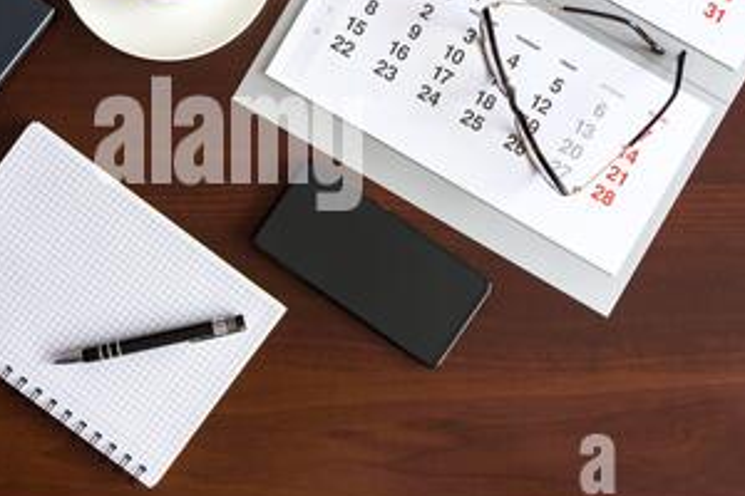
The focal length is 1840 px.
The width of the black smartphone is 0.07 meters.
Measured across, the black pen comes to 0.01 meters.
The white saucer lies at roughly 1.25 meters from the camera.
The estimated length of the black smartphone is 0.15 meters.
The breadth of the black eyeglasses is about 0.13 meters.
